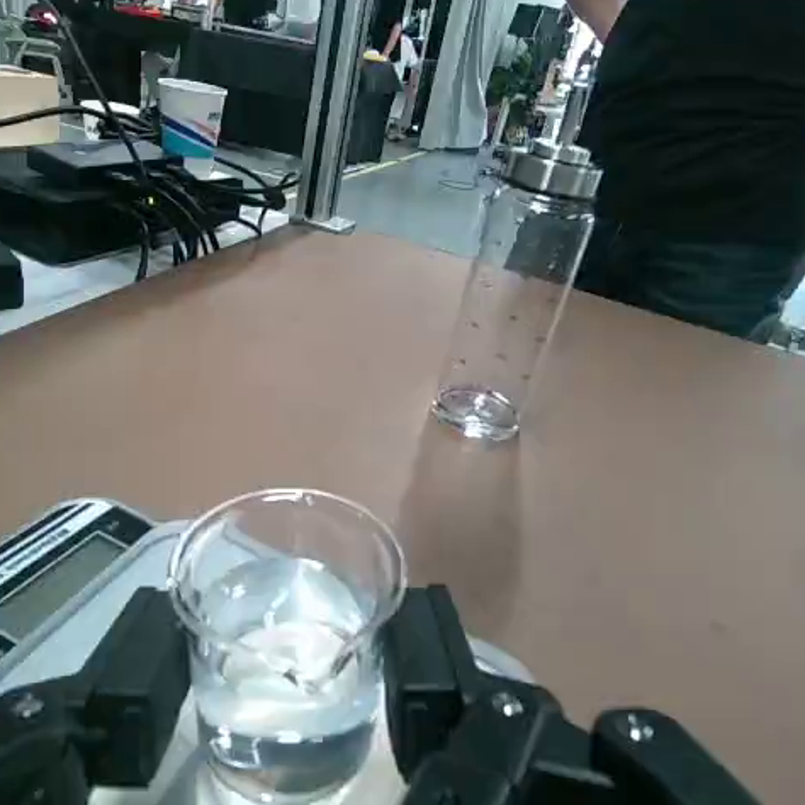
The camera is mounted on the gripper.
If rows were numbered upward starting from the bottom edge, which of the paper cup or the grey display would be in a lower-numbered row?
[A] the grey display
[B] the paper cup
A
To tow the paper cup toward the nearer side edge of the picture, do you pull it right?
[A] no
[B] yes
A
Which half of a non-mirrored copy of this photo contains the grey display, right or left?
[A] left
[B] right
A
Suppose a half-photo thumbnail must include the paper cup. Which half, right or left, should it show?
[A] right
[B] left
B
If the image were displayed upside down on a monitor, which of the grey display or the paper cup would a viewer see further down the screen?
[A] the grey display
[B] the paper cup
B
